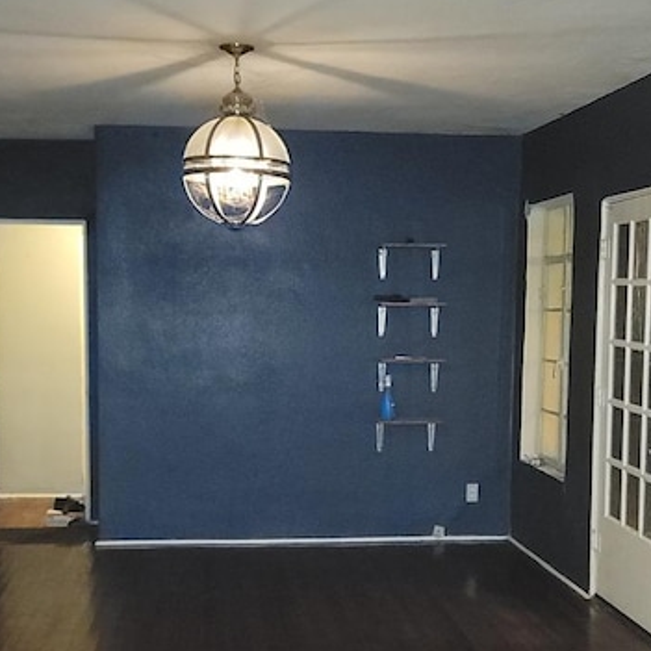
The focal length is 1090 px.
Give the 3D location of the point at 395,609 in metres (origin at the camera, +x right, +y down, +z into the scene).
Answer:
(0.36, 1.45, 5.48)

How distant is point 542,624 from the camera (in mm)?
5239

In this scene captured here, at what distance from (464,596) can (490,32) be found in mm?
2941

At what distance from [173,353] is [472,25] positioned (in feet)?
11.0

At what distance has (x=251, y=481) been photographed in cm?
693

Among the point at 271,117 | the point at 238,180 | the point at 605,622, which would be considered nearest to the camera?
the point at 238,180

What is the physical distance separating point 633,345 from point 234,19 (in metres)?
2.53

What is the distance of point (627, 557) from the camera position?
17.3 feet

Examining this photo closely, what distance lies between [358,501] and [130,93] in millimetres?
2917

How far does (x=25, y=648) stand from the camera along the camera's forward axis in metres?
4.82

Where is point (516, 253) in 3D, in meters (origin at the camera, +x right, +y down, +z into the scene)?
(1.23, -0.46, 7.06)

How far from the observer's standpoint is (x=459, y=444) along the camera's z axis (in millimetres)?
7050

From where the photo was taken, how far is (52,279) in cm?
878

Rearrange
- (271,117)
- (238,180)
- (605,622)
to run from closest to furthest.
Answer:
(238,180), (605,622), (271,117)

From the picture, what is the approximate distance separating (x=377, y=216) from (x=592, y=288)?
5.49 ft

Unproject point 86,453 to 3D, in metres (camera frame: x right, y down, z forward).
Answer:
(-1.70, 0.91, 7.71)

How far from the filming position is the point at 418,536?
23.1 feet

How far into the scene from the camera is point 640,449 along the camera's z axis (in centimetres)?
523

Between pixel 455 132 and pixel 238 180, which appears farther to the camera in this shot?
pixel 455 132

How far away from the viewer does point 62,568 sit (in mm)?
6337

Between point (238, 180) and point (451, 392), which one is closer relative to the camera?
point (238, 180)

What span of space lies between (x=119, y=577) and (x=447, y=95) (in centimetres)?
319
